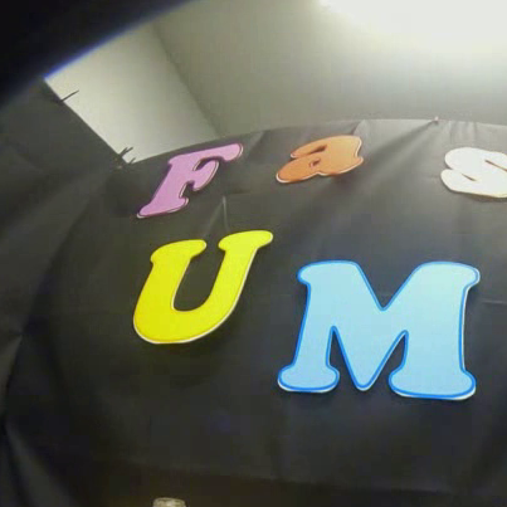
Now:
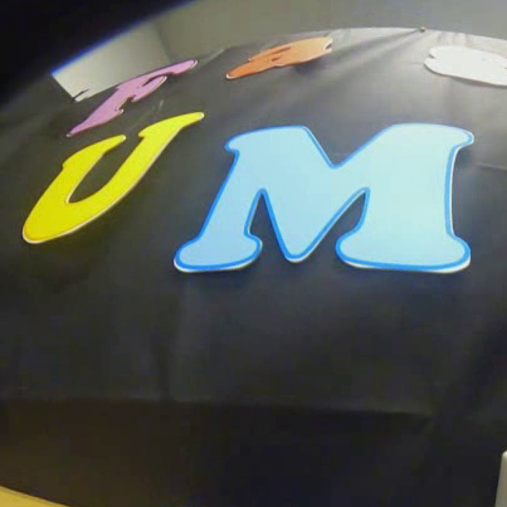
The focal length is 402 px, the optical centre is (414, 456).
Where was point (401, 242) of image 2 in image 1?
[431, 377]
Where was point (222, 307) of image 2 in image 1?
[313, 417]
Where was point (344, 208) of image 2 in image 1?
[392, 348]
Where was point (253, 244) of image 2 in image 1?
[333, 374]
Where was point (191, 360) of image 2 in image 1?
[296, 452]
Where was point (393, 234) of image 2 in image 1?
[425, 371]
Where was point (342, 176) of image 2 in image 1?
[388, 318]
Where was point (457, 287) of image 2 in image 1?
[468, 403]
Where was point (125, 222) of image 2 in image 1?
[228, 335]
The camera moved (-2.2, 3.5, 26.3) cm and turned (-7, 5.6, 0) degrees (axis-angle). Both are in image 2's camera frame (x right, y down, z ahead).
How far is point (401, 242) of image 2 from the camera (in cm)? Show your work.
Same point in image 1: (431, 377)
Lens distortion: too large to triangulate
Depth ≈ 40.5 cm
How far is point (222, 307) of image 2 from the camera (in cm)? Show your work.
Same point in image 1: (313, 417)
Lens distortion: too large to triangulate
Depth ≈ 39.3 cm
